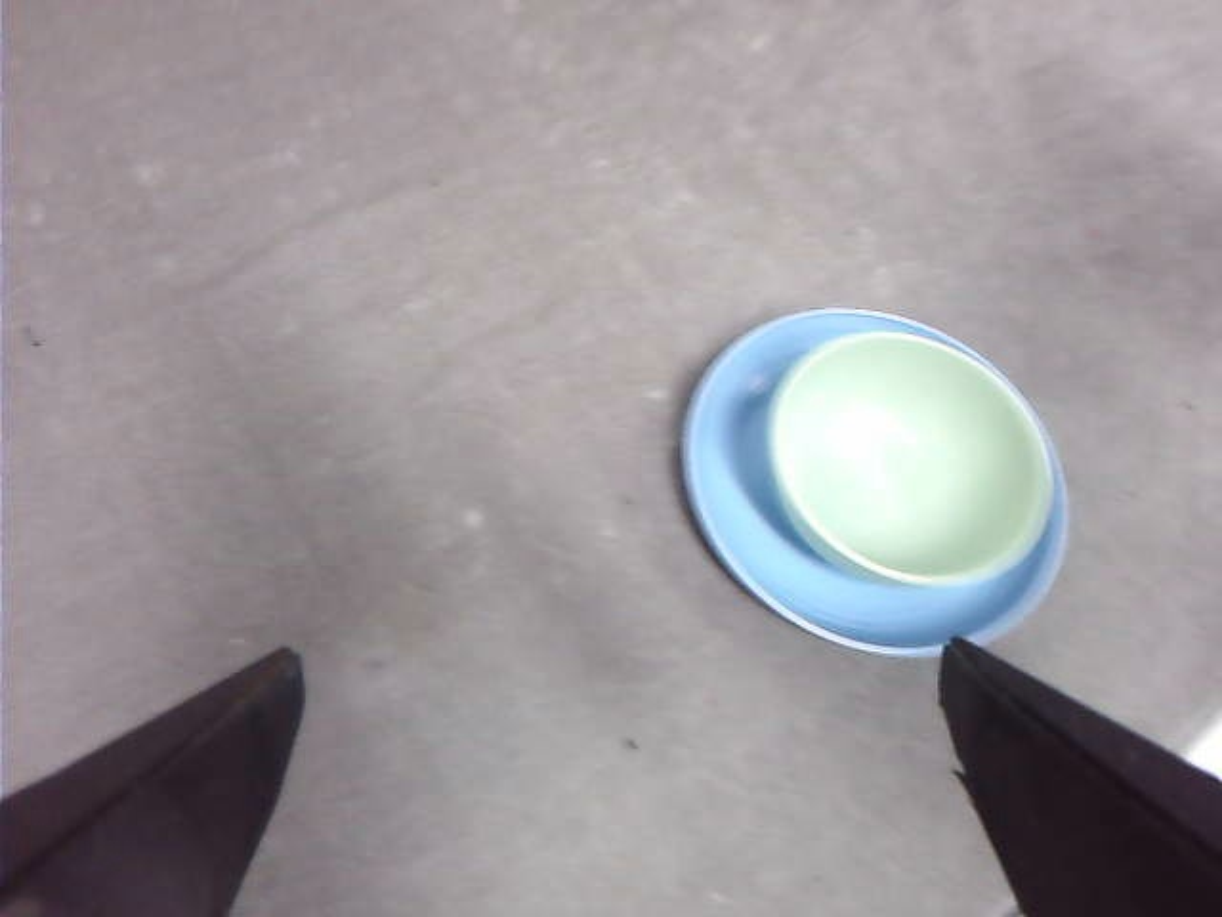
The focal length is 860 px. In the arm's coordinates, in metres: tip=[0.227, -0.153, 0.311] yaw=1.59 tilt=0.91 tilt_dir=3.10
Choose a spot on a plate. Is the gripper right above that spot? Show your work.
Plate: pixel (730, 461)
Going straight down, the gripper lands at: (581, 886)
Gap right in the image: about 0.076 m
Gap up in the image: about 0.205 m
Image right, in the arm's axes = (cos(yaw), sin(yaw)) = (cos(1.59), sin(1.59)) = (-0.019, 1.000)
Image up, in the arm's axes = (-sin(yaw), cos(yaw)) = (-1.000, -0.019)
Move = gap right * image right + gap up * image up = 0.076 * (-0.019, 1.000) + 0.205 * (-1.000, -0.019) = (-0.206, 0.072) m
Goal = tip + move = (0.227, -0.153) + (-0.206, 0.072) = (0.021, -0.081) m
Length of the move = sqrt((-0.206)^2 + 0.072^2) = 0.218 m
Lined up (within 0.02 m)? 0.218 >= 0.02, so no
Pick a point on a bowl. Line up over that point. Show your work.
Bowl: pixel (911, 455)
Going straight down, the gripper lands at: (581, 886)
Gap right in the image: about 0.180 m
Gap up in the image: about 0.217 m
Image right, in the arm's axes = (cos(yaw), sin(yaw)) = (cos(1.59), sin(1.59)) = (-0.019, 1.000)
Image up, in the arm's axes = (-sin(yaw), cos(yaw)) = (-1.000, -0.019)
Move = gap right * image right + gap up * image up = 0.180 * (-0.019, 1.000) + 0.217 * (-1.000, -0.019) = (-0.220, 0.176) m
Goal = tip + move = (0.227, -0.153) + (-0.220, 0.176) = (0.007, 0.023) m
Length of the move = sqrt((-0.220)^2 + 0.176^2) = 0.282 m
Already lined up (within 0.02 m)? 0.282 >= 0.02, so no
